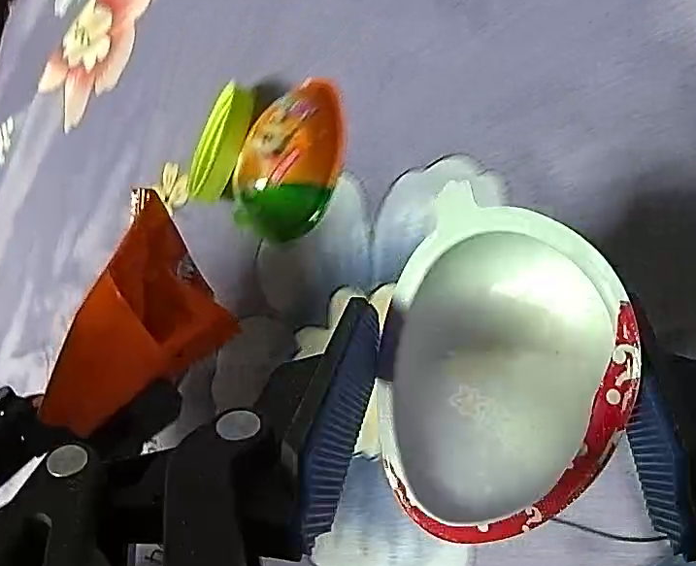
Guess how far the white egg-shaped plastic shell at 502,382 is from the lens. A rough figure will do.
Approx. 0.11 meters
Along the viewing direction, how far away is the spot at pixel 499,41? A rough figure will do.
Approx. 0.19 meters
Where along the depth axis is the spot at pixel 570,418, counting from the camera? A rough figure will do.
Approx. 0.10 meters
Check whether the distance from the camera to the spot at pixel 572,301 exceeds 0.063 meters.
Yep
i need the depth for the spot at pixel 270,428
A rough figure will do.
Approx. 0.09 meters
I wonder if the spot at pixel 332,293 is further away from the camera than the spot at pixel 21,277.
Nope
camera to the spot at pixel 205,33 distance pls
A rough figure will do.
Approx. 0.32 meters
